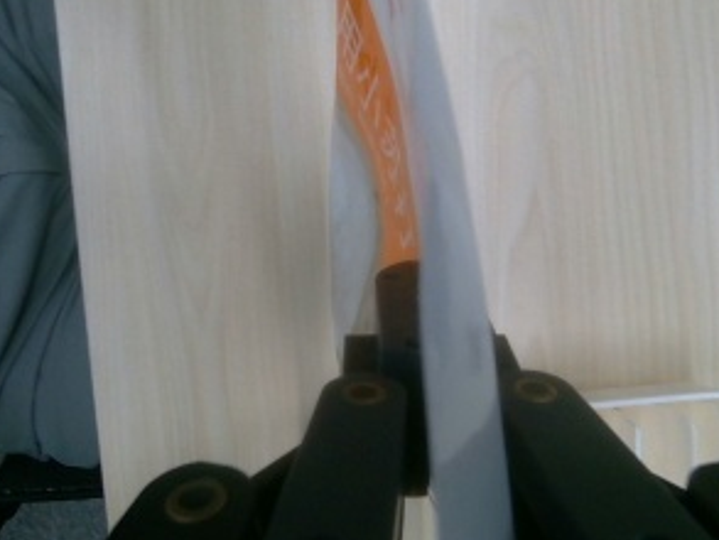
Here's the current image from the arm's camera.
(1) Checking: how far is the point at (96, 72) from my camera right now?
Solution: 28.9 cm
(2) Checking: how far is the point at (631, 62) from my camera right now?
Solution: 31.5 cm
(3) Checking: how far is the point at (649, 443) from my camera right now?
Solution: 26.7 cm
